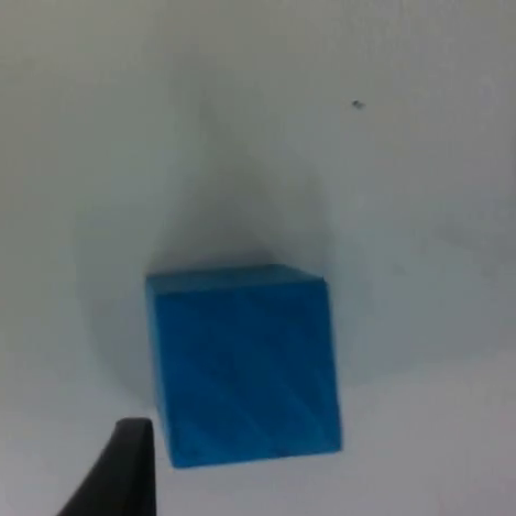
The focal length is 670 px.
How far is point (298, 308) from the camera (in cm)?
18.7
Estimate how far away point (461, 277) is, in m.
0.24
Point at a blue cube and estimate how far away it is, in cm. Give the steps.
Location: (242, 362)
Edge pixels: (156, 372), (334, 355)
Size in the image = sqrt((334 - 156)^2 + (372 - 355)^2) = 179 px
Real size ≈ 4.9 cm
Distance = focal length * real size / size in the image = 670 * 4.9 / 179 = 18.3 cm
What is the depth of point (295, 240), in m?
0.24
